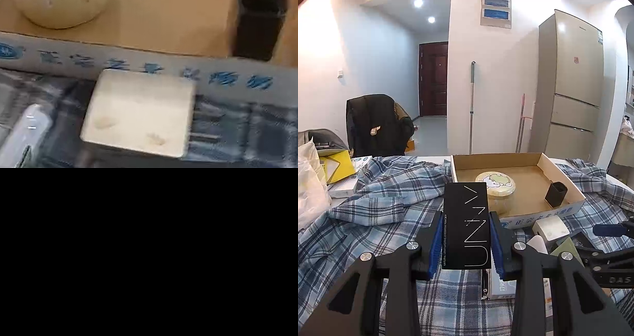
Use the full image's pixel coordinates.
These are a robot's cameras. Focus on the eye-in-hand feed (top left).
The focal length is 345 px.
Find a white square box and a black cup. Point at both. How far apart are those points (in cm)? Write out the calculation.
White square box: pixel (140, 112), depth: about 16.3 cm
Black cup: pixel (258, 19), depth: about 17.8 cm
Difference in the image plane: about 7.9 cm
Depth difference = 17.8 - 16.3 = 1.5 cm
Straight-line distance = sqrt(difference in the image plane^2 + depth difference^2) = sqrt(7.9^2 + 1.5^2) = 8.0 cm
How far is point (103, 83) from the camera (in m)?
0.173
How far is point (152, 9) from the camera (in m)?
0.229
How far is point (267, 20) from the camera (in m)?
0.177
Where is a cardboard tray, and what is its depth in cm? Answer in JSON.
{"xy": [135, 64], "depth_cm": 17.3}
